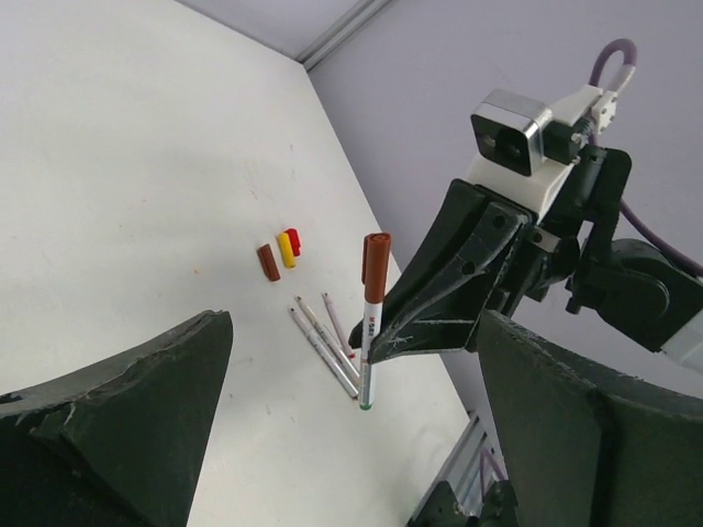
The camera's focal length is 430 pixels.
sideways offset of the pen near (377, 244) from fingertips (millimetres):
right: 11
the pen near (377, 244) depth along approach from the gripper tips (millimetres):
62
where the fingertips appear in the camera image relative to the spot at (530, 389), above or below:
above
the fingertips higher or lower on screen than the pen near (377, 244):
lower
